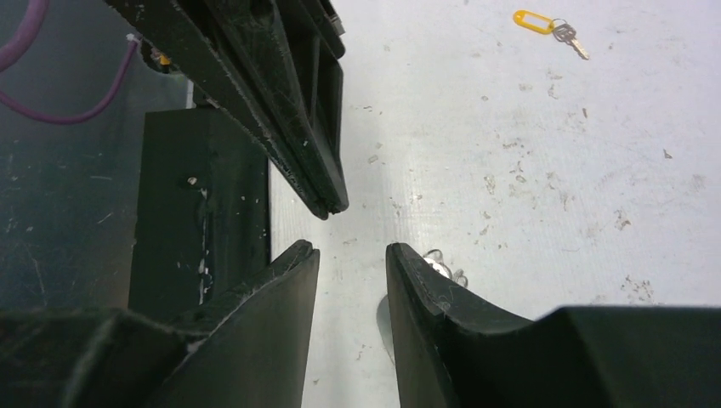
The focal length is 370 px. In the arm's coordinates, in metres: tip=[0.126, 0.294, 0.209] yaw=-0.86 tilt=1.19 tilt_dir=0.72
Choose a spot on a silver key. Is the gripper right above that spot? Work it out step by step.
Silver key: pixel (564, 33)
Spot straight below the gripper: (360, 293)
Gap right in the picture ≈ 0.242 m
Gap up in the picture ≈ 0.297 m
Picture right, in the arm's axes = (cos(yaw), sin(yaw)) = (cos(-0.86), sin(-0.86)) = (0.652, -0.758)
Picture up, in the arm's axes = (-sin(yaw), cos(yaw)) = (0.758, 0.652)
Move = gap right * picture right + gap up * picture up = 0.242 * (0.652, -0.758) + 0.297 * (0.758, 0.652) = (0.383, 0.010) m
Target = tip + move = (0.126, 0.294) + (0.383, 0.010) = (0.509, 0.304) m
Length of the move = sqrt(0.383^2 + 0.010^2) = 0.383 m
Lined up (within 0.02 m)? 0.383 >= 0.02, so no
